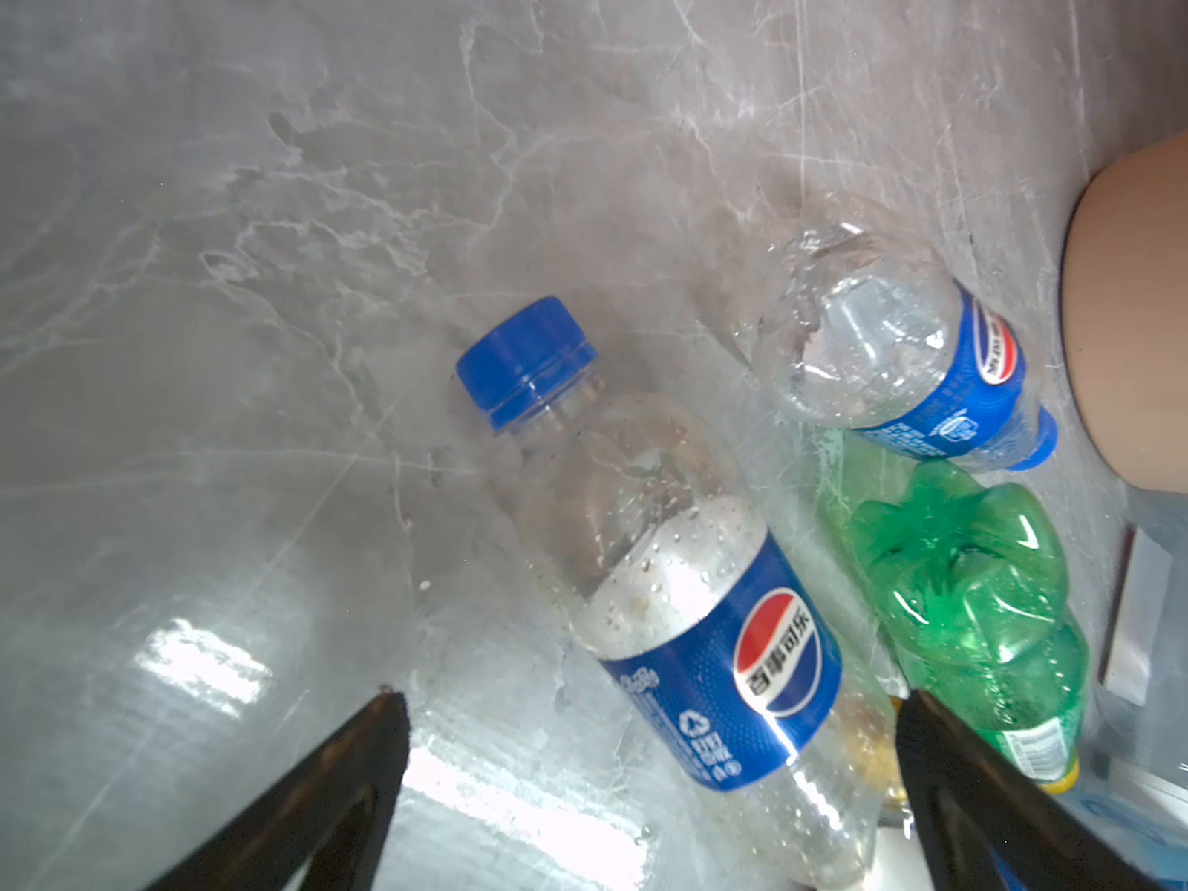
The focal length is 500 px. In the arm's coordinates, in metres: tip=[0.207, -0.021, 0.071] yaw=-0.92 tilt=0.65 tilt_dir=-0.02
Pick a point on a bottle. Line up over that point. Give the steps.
Bottle: pixel (674, 586)
Where the gripper would land: (606, 675)
Gap right in the image ≈ 0.010 m
Gap up in the image ≈ 0.021 m
Image right, in the arm's axes = (cos(yaw), sin(yaw)) = (cos(-0.92), sin(-0.92)) = (0.606, -0.796)
Image up, in the arm's axes = (-sin(yaw), cos(yaw)) = (0.796, 0.606)
Move = gap right · image right + gap up · image up = 0.010 · (0.606, -0.796) + 0.021 · (0.796, 0.606) = (0.023, 0.005) m
Target = tip + move = (0.207, -0.021) + (0.023, 0.005) = (0.230, -0.016) m
Length of the move = √(0.023² + 0.005²) = 0.024 m
Lined up already (within 0.02 m)? 0.024 ≥ 0.02, so no
